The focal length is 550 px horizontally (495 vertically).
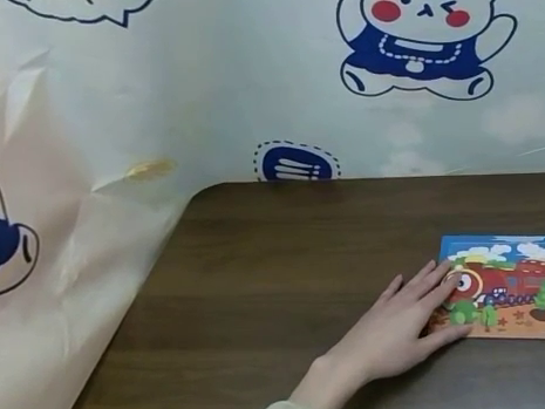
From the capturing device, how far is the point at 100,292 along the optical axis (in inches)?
30.25

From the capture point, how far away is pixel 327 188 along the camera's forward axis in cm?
84.8

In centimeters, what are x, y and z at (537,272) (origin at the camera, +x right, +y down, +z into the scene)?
(30.0, 9.4, 60.2)

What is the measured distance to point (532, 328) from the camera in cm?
55.4

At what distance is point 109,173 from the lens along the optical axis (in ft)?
2.62

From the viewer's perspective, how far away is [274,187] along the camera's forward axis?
0.89m

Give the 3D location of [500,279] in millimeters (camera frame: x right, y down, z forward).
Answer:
(255, 102, 611)

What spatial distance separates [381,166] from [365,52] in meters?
0.23

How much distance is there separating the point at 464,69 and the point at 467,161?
191 millimetres

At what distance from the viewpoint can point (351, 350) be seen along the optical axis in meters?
0.55

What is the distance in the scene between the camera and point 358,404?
59.2 cm

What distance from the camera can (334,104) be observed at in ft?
2.29

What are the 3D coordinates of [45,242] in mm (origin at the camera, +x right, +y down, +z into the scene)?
(-226, 41, 722)

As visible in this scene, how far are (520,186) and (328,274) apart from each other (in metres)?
0.30

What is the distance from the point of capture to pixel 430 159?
0.75 m
